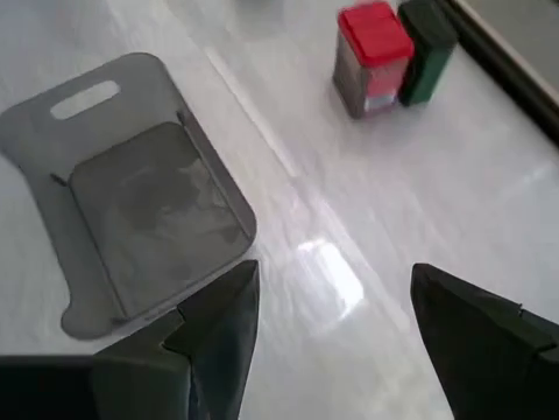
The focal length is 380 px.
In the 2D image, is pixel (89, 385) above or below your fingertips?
Below

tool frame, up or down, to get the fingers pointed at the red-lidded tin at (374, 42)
Up

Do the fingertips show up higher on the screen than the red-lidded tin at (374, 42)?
No

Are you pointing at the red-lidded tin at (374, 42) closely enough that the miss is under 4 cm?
No

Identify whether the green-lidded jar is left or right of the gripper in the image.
Right

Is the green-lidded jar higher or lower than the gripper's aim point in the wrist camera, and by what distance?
Up 8.7 cm

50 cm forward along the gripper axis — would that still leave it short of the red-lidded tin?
No

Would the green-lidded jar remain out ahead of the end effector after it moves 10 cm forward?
Yes

